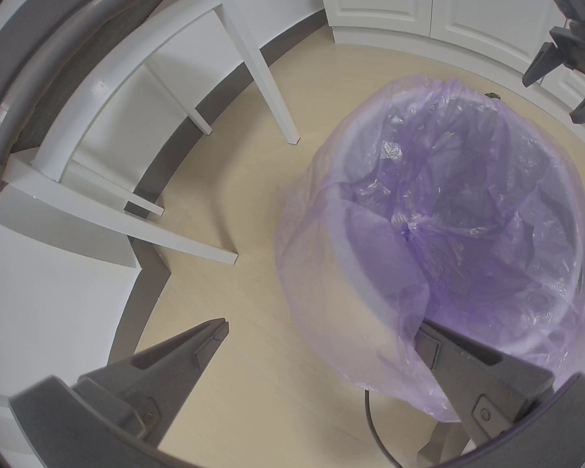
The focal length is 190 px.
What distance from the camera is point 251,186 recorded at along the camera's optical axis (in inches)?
18.61

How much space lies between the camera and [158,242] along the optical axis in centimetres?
25.2

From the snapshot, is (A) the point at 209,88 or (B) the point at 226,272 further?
(A) the point at 209,88

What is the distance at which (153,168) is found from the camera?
0.55 m

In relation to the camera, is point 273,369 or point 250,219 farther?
point 250,219

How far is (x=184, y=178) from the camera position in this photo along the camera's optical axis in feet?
1.93

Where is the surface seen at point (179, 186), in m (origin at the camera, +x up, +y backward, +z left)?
(0.157, -0.586, 0.385)

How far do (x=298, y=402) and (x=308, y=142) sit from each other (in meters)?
0.58

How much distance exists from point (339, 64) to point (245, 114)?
0.39m

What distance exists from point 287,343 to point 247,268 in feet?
0.58

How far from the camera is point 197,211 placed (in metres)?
0.52

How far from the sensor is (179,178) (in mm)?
599

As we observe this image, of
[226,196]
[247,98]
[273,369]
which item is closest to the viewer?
[273,369]

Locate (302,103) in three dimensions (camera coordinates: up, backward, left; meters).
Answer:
(0.399, -0.510, -0.024)

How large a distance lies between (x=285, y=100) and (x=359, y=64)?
11.81 inches

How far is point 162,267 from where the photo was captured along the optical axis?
1.575 feet

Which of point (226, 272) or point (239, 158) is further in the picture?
point (239, 158)

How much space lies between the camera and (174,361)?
5.6 cm

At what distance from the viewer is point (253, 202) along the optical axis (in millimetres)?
455

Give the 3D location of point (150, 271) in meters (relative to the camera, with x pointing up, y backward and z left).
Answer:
(-0.098, -0.430, 0.367)

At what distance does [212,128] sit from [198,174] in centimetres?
20.7

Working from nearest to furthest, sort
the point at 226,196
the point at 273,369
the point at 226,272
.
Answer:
the point at 273,369
the point at 226,272
the point at 226,196

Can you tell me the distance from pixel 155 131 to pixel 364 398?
87.8 cm
